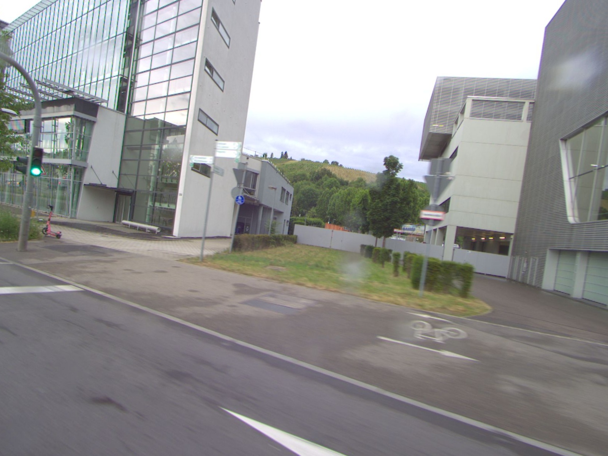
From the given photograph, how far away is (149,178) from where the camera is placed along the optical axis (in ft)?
109

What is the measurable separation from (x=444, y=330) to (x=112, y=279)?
23.4ft

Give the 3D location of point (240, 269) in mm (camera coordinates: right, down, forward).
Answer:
(-1982, 1265, 11562)

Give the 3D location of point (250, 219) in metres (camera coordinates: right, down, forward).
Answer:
(-7.30, -1.16, 50.67)

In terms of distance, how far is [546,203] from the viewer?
3133cm

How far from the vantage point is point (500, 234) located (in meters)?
41.9

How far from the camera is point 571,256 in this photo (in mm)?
27265

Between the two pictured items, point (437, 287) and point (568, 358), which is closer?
point (568, 358)

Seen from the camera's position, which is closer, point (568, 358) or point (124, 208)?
point (568, 358)

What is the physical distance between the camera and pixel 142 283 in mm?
8376

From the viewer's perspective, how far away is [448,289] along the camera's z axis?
12537mm

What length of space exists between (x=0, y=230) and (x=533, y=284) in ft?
115

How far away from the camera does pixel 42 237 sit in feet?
45.8

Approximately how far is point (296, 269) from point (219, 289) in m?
5.65

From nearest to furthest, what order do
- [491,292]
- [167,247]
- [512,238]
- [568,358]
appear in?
[568,358]
[167,247]
[491,292]
[512,238]

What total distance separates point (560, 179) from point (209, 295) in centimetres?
3075

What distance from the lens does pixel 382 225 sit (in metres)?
32.1

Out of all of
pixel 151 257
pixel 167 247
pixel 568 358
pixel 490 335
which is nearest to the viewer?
pixel 568 358

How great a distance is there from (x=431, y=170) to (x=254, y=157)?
113 ft

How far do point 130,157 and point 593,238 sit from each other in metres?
34.0

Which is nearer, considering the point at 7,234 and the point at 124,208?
the point at 7,234

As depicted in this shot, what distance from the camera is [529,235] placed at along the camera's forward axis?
112ft

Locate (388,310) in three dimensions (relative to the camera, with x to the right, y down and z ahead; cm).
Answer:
(185, 176, 837)
